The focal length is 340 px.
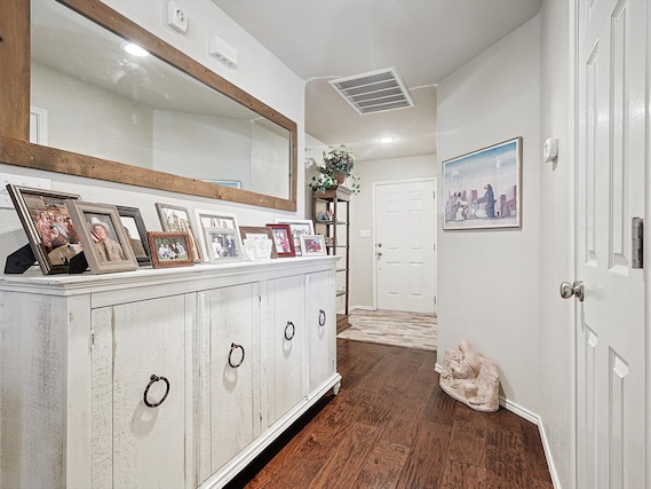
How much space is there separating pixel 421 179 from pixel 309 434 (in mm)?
4276

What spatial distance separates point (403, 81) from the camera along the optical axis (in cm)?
286

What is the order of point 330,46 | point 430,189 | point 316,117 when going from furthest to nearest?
point 430,189, point 316,117, point 330,46

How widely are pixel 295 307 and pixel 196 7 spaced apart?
5.52 feet

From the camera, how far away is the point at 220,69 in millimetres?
1955

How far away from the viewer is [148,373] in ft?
3.58

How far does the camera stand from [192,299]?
127 cm

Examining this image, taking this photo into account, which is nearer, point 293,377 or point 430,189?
point 293,377

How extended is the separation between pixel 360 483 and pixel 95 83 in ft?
6.71

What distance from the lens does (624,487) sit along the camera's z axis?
775mm

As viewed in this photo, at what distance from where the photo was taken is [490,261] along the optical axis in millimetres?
2449

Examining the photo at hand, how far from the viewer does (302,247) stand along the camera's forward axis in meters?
2.42

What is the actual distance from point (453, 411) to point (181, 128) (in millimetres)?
2352

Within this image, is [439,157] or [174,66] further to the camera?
[439,157]

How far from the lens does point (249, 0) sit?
188 centimetres

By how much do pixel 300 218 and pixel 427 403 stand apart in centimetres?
164

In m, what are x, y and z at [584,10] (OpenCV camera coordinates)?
(0.88, -0.80, 1.19)

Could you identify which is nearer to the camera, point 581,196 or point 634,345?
point 634,345

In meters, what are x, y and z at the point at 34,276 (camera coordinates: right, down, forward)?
(-0.86, 0.09, 0.99)

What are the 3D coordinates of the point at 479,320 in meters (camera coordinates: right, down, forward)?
(1.13, 0.55, 2.52)

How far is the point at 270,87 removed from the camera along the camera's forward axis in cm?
241

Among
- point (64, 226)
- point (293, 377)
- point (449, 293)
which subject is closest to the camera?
point (64, 226)

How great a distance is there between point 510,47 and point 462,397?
7.74 feet
